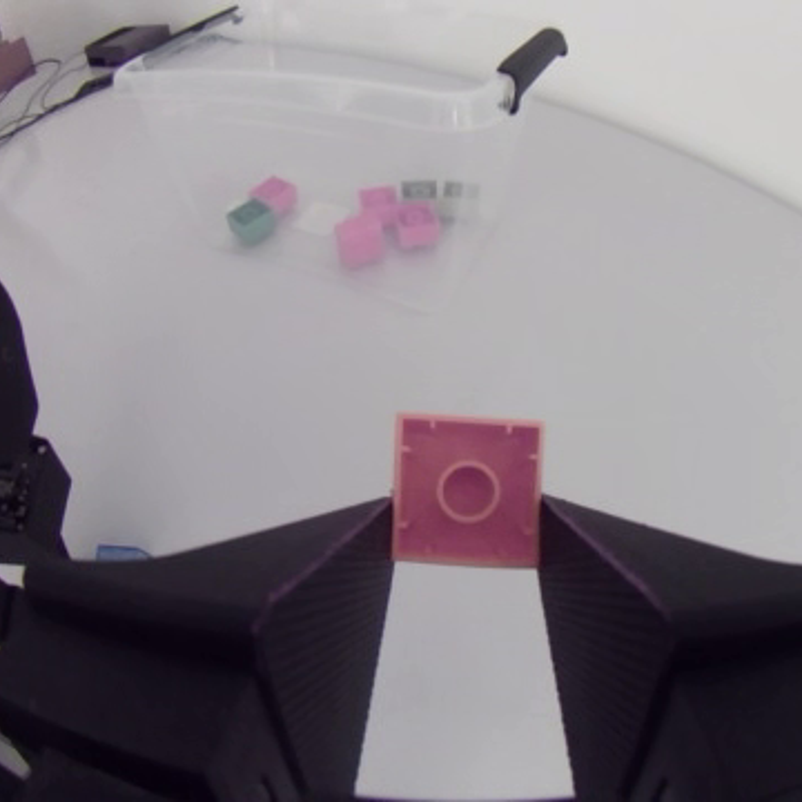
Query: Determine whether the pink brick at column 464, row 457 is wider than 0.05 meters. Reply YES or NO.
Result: NO
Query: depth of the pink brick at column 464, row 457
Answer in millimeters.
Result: approx. 101 millimeters
